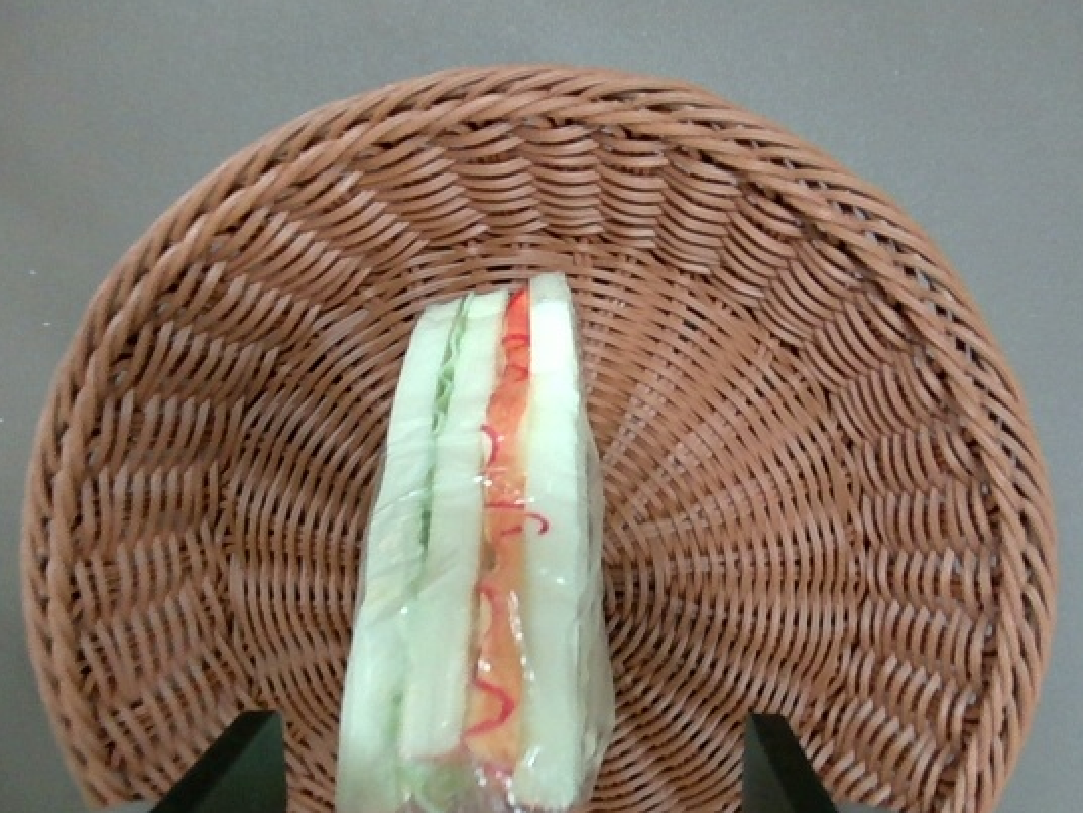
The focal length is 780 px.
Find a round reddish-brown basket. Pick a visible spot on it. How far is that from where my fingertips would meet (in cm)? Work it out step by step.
Where the fingertips would meet: at (520, 725), depth ≈ 16.3 cm
Round reddish-brown basket: at (829, 559), depth ≈ 25.8 cm
Ahead = object depth − fingertip depth = 25.8 − 16.3 = 9.5 cm
Right of the fingertips ≈ 9.5 cm
Down from the fingertips ≈ -2.4 cm
Distance = √(ahead² + right² + down²) = √(9.5² + 9.5² + (-2.4)²) = 13.6 cm
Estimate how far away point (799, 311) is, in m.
0.236
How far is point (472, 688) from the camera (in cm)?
15.4
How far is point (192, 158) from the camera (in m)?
0.259
